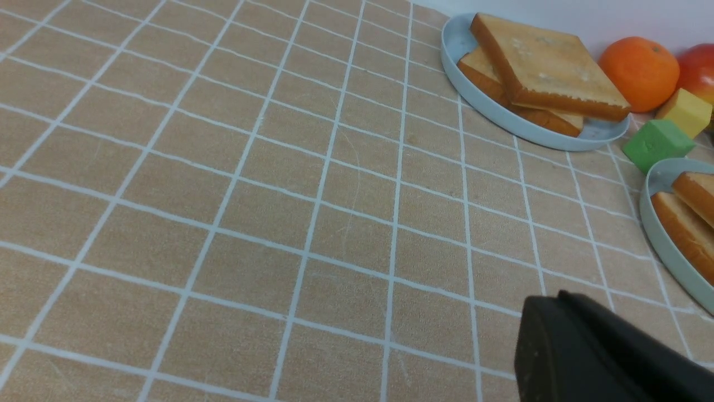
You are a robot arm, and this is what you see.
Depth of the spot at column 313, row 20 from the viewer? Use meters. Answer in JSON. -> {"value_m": 0.419}
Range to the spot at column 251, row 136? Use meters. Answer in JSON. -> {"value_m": 0.288}
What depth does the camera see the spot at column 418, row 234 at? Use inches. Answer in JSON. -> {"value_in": 11.2}
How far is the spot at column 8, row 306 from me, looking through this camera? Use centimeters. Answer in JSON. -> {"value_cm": 17.6}
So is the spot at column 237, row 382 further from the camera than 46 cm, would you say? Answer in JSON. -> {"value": false}
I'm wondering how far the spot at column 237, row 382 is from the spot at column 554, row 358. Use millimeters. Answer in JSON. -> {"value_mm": 134}
